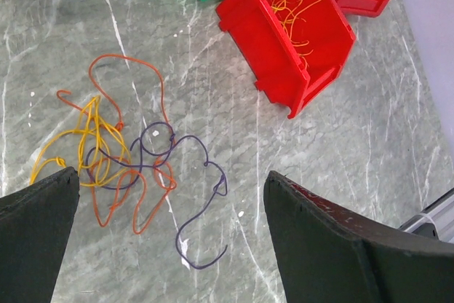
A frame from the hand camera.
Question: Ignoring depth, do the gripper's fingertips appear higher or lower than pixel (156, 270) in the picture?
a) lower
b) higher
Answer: b)

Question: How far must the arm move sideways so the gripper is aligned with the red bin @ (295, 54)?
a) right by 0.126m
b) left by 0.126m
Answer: a)

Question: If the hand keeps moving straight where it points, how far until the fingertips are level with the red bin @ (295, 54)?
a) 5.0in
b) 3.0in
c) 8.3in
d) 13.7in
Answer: c)

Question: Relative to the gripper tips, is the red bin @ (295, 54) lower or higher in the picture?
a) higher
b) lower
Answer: a)

